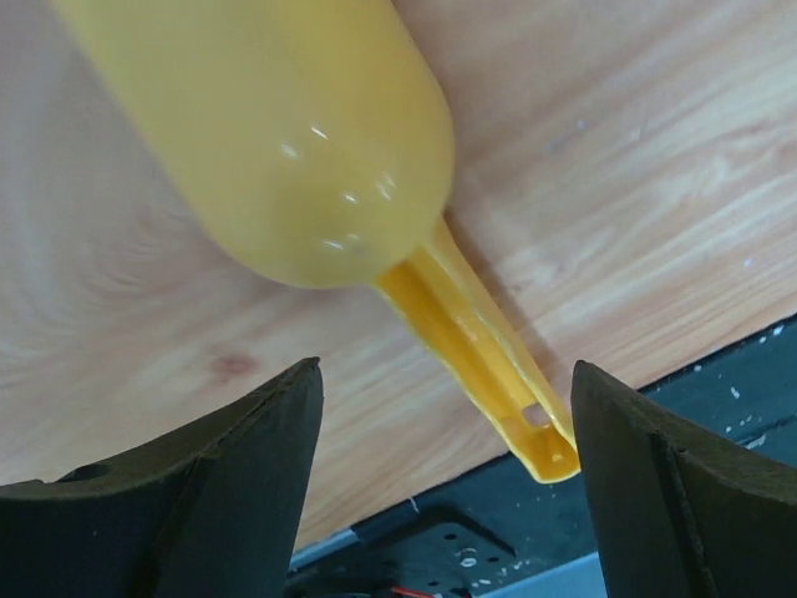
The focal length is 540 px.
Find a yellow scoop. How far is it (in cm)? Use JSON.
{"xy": [277, 92], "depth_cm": 9.4}
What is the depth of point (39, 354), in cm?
17.3
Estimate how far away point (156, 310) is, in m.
0.17
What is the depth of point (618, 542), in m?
0.11
